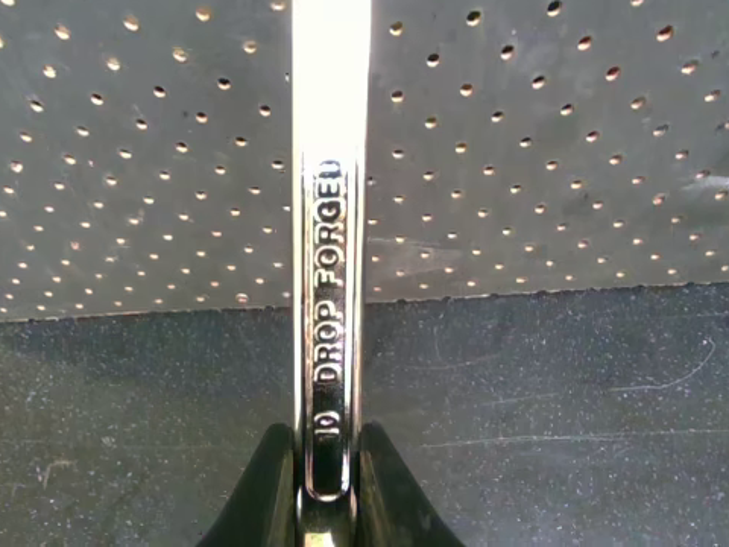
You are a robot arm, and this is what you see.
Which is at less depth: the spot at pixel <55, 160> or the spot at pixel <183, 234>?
spot at pixel <55, 160>

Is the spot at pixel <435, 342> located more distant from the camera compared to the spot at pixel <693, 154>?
yes

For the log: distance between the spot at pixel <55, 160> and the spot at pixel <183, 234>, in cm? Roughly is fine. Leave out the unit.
7

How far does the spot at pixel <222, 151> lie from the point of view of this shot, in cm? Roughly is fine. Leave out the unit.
21

